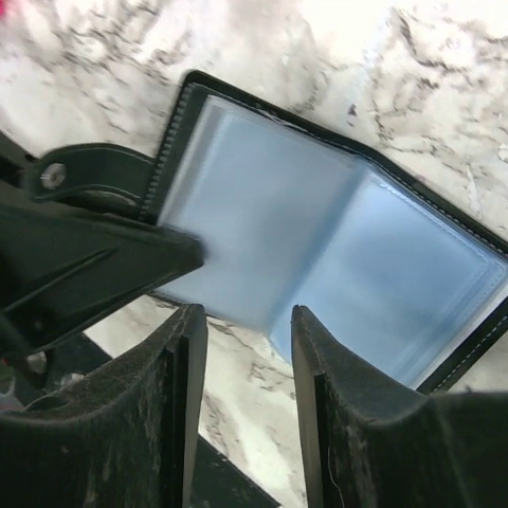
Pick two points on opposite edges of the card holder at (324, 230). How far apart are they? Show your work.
Actual size: about 13.9 cm
Edge pixels: (152, 174), (503, 331)
Apparent size = sqrt((503 - 152)^2 + (331 - 174)^2) = 385 px
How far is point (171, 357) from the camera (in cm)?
9.9
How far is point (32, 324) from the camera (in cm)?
18.2
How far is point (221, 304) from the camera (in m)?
0.196
